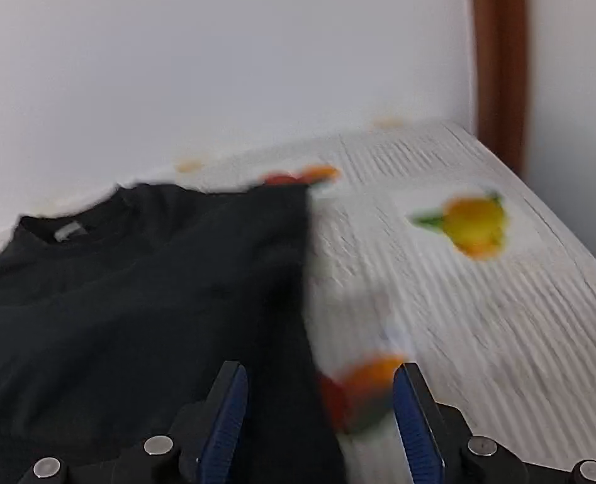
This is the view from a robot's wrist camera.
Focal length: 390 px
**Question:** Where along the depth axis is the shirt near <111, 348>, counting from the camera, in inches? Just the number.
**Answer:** 9.1

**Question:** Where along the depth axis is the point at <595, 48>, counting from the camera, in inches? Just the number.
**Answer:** 9.4

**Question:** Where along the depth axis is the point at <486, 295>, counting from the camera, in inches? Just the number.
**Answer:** 8.8

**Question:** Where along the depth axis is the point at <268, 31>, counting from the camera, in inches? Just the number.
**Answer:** 15.1

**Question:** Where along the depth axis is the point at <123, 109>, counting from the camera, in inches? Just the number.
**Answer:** 16.4

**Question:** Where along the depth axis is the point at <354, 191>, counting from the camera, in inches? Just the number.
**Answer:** 13.6

